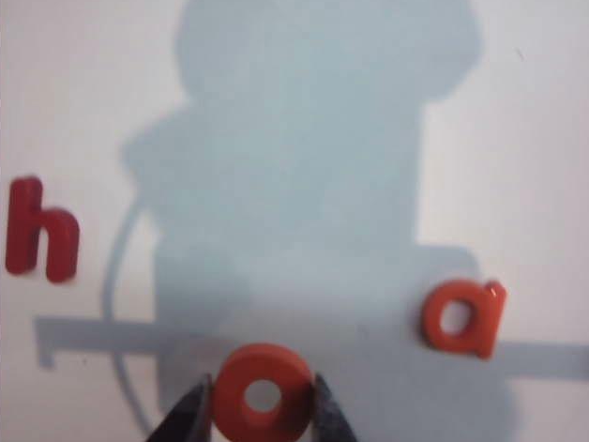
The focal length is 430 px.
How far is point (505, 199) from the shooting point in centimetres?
11.9

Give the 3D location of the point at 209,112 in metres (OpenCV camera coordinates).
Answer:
(-0.025, -0.032, 0.124)

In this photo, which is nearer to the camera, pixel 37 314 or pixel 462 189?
pixel 462 189

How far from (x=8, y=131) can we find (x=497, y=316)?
0.508 ft

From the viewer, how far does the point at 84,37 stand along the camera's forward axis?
124mm

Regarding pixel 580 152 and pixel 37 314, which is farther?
pixel 37 314

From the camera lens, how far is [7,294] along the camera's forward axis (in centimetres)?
14.1

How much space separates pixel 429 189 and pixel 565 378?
70mm

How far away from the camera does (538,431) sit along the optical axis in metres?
0.130

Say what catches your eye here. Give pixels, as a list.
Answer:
- orange ring (262, 406)

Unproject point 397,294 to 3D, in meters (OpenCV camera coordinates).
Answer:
(0.031, 0.022, 0.127)

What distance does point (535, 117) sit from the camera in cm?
11.5

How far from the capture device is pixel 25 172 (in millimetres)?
133

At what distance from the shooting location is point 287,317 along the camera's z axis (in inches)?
5.20

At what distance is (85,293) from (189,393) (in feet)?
0.225

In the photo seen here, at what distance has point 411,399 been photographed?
5.22 inches

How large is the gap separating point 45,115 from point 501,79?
0.430 feet
